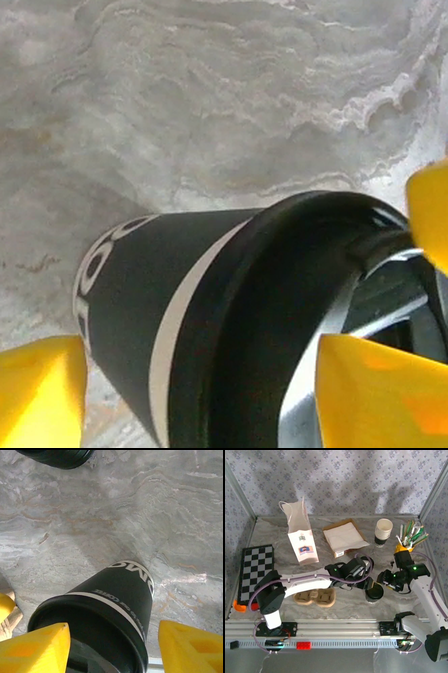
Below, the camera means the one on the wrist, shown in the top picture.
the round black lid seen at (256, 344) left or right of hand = Right
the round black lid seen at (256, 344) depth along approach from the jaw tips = 10 mm
